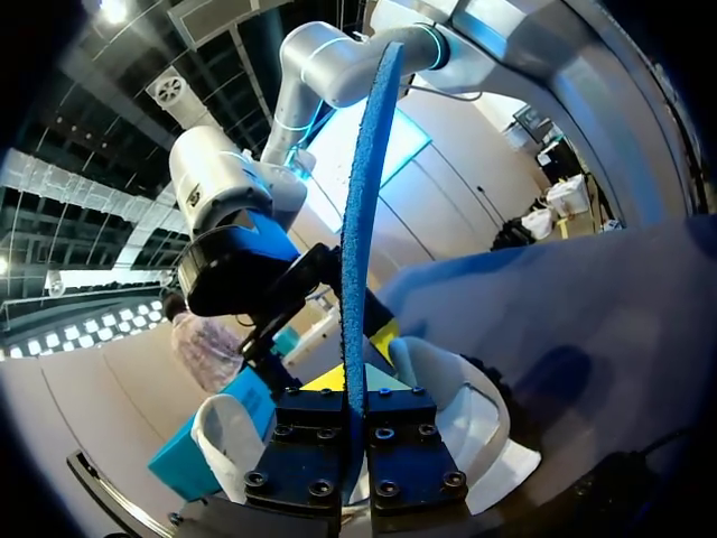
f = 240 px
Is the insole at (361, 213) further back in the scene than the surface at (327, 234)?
Nope
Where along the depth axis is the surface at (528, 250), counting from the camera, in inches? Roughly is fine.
12 inches from the camera.
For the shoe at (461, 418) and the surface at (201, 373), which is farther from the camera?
The surface at (201, 373), I'd say.
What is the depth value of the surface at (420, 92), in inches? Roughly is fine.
Estimated at 76 inches.
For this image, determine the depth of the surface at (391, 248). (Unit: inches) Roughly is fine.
Close to 85 inches.
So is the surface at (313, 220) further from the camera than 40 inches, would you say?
Yep
